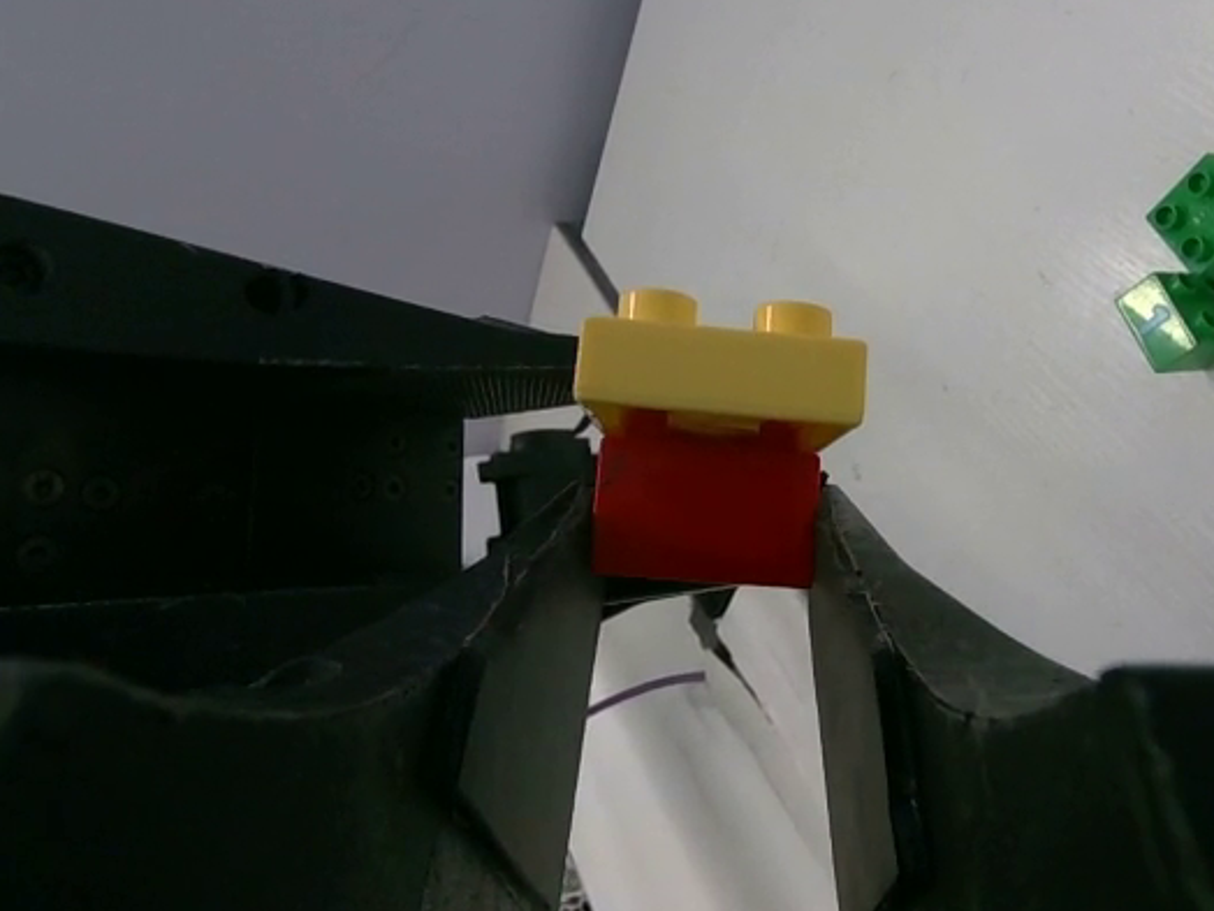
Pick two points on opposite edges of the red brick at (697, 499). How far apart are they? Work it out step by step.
Physical size ≈ 3.1 cm
Edges: (597, 491), (816, 509)
Apparent size = √((816 - 597)² + (509 - 491)²) = 220 px
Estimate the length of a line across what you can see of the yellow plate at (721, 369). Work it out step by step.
Physical size ≈ 3.1 cm
Edges: (578, 361), (865, 385)
Apparent size = √((865 - 578)² + (385 - 361)²) = 288 px
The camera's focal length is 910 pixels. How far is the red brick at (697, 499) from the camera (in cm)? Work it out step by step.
Distance = focal length × physical size / apparent size = 910 × 3.1 / 220 = 12.8 cm
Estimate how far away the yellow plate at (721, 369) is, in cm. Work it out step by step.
Distance = focal length × physical size / apparent size = 910 × 3.1 / 288 = 9.8 cm
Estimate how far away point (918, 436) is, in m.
0.467
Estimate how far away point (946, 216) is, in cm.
44.4
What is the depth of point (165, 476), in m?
0.151
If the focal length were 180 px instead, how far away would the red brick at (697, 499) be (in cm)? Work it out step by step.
Distance = focal length × physical size / apparent size = 180 × 3.1 / 220 = 2.5 cm
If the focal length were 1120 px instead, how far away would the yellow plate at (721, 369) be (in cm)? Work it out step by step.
Distance = focal length × physical size / apparent size = 1120 × 3.1 / 288 = 12.1 cm
